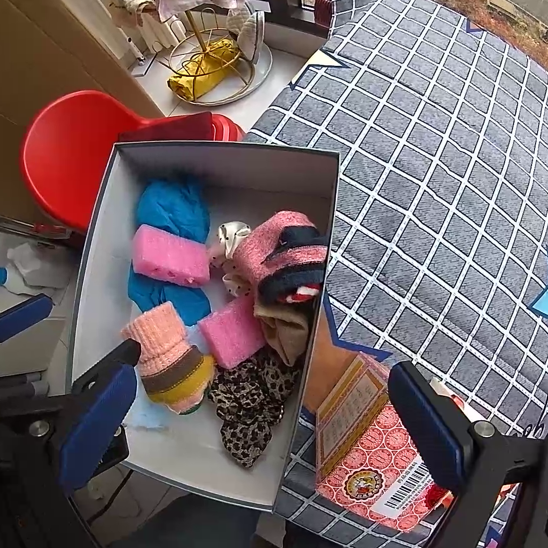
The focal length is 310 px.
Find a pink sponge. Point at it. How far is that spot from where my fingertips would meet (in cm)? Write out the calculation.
Where the fingertips would meet: at (263, 359), depth ≈ 12.9 cm
Pink sponge: at (162, 256), depth ≈ 24.8 cm
Ahead = object depth − fingertip depth = 24.8 − 12.9 = 11.9 cm
Right of the fingertips ≈ -8.3 cm
Down from the fingertips ≈ -5.1 cm
Distance = √(ahead² + right² + down²) = √(11.9² + (-8.3)² + (-5.1)²) = 15.4 cm
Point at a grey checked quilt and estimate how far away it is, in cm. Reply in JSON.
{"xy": [495, 241], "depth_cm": 26.9}
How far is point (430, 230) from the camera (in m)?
0.285
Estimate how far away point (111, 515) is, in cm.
87.4
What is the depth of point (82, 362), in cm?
24.9
